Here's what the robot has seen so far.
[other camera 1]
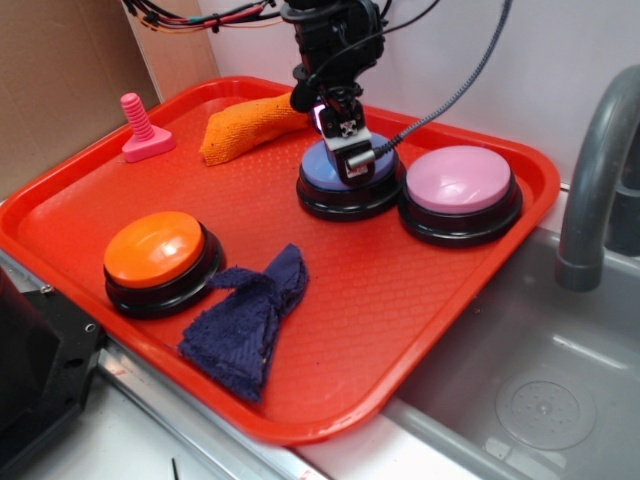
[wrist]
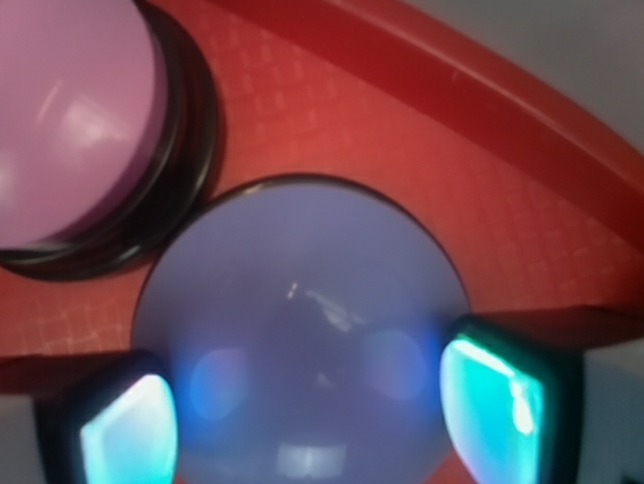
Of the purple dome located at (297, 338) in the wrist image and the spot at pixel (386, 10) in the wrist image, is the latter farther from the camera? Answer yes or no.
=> Yes
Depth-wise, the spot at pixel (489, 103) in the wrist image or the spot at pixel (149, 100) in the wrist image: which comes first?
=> The spot at pixel (149, 100) in the wrist image
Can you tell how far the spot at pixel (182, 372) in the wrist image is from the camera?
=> Approximately 2.6 inches
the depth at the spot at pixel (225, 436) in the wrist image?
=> Approximately 2.6 inches
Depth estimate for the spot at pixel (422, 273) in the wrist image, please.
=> Approximately 2.8 inches
